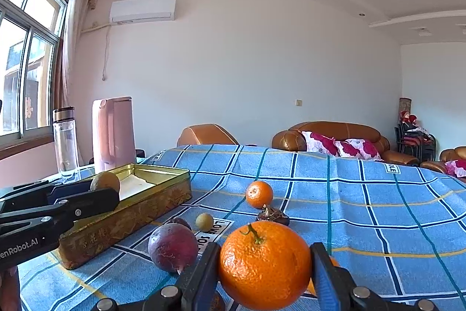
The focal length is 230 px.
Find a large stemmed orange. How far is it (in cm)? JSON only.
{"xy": [264, 265], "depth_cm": 9.3}
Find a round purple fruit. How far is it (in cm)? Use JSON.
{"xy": [173, 246], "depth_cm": 19.7}
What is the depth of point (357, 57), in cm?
310.1
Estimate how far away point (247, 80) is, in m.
2.60
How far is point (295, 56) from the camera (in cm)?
273.0
